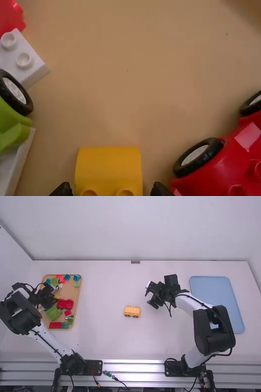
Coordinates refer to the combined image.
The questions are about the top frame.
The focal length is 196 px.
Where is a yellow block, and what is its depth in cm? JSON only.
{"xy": [108, 170], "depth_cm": 9.1}
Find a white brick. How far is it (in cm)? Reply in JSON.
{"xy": [20, 57], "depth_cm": 11.3}
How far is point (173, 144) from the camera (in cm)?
11.1
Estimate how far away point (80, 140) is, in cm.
11.5
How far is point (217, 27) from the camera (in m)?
0.120
